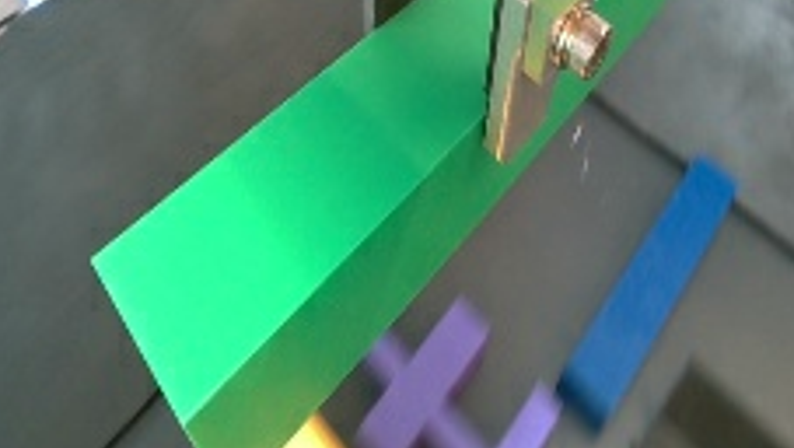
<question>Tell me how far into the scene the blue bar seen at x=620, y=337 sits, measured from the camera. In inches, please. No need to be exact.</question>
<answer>I'd say 15 inches.</answer>
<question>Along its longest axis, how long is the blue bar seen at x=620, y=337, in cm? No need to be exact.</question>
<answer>close to 20 centimetres</answer>
